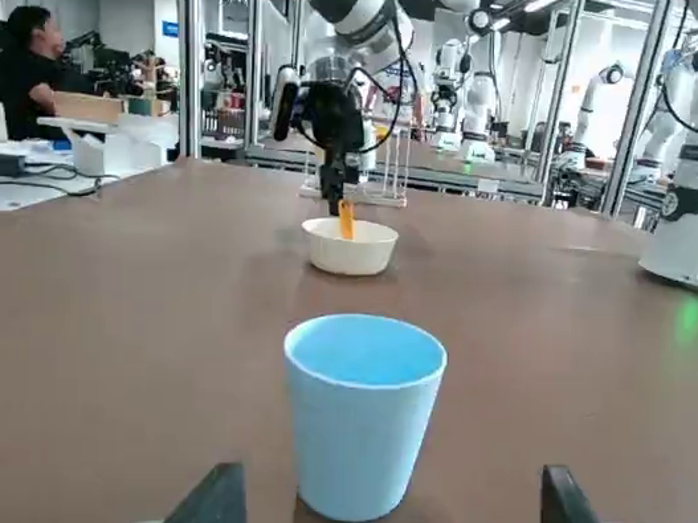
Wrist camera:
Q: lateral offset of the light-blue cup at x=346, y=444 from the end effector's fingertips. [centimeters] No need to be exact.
3 cm left
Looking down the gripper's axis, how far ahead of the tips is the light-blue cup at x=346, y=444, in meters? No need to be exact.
0.07 m
